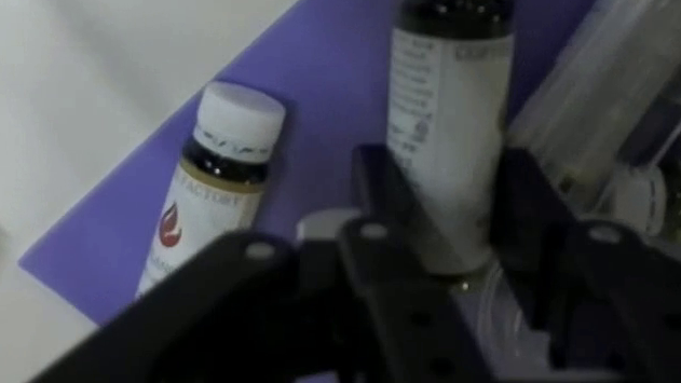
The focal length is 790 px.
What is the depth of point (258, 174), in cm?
21.0
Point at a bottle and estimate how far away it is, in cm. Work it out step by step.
Position in the image: (226, 156)
Edges: (171, 184), (255, 213)
Span in pixels = √((255 − 171)² + (213 − 184)²) = 89 px
Real span ≈ 2.4 cm
Depth = focal length × real span ÷ span in pixels = 790 × 2.4 ÷ 89 = 21.3 cm
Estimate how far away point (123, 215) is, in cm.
22.3
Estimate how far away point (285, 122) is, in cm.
22.3
